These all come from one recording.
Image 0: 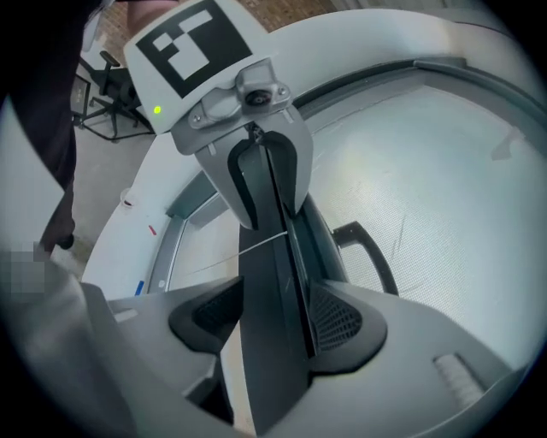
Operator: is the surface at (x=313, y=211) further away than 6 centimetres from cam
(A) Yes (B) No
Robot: (A) Yes
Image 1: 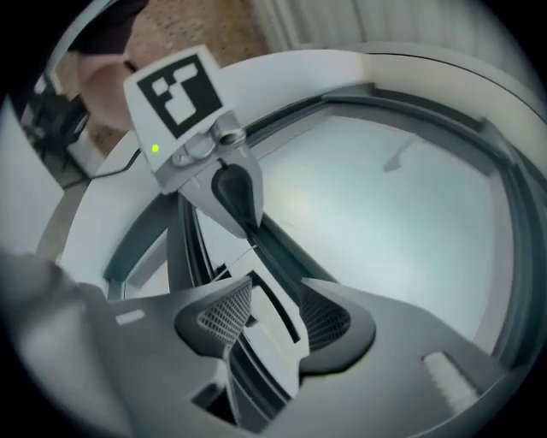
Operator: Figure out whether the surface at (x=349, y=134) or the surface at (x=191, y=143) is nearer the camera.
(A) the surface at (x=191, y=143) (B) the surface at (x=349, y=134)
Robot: (A) the surface at (x=191, y=143)
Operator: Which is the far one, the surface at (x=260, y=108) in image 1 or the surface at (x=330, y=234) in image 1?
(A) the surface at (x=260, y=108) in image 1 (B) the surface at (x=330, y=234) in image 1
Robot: (A) the surface at (x=260, y=108) in image 1
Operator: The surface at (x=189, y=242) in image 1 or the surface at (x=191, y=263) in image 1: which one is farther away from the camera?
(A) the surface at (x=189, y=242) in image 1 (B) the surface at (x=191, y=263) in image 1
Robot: (A) the surface at (x=189, y=242) in image 1
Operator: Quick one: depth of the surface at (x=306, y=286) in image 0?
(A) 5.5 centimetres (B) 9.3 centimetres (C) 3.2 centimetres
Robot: (B) 9.3 centimetres
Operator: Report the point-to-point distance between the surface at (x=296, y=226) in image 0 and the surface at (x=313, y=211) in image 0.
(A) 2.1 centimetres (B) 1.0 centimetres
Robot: (A) 2.1 centimetres
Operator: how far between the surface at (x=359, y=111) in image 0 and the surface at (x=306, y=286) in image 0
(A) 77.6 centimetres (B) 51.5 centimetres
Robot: (B) 51.5 centimetres
